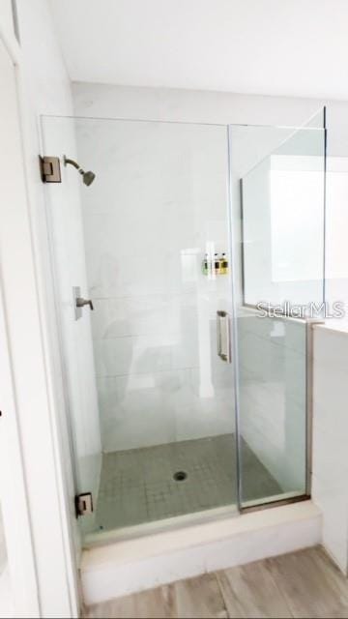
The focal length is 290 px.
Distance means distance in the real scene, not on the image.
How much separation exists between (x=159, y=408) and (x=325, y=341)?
1265mm

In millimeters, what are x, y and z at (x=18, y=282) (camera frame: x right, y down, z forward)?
(-476, -82, 890)

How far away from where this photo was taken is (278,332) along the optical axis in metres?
1.70

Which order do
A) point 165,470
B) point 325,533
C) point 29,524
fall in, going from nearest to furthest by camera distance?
point 29,524 → point 325,533 → point 165,470

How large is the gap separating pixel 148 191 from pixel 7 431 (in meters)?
1.62

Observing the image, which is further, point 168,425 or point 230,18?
point 168,425

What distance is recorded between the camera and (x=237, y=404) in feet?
5.67

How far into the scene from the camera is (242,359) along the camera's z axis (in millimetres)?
1778

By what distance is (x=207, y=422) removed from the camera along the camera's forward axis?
7.11ft

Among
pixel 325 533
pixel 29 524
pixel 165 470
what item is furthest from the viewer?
pixel 165 470

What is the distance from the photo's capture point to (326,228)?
2.05 m

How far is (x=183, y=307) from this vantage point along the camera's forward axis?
81.6 inches

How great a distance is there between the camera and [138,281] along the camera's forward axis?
78.3 inches

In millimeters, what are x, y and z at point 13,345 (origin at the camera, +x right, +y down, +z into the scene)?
(-506, 114, 911)

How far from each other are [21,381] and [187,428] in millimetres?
1511

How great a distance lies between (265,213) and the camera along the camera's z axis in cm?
202

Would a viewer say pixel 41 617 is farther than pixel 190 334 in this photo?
No

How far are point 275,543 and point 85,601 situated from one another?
839 mm

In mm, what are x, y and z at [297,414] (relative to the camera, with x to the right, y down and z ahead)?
(656, 558, 1544)

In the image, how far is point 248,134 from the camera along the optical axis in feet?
6.50

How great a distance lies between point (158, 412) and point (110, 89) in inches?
86.8

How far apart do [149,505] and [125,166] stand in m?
2.01
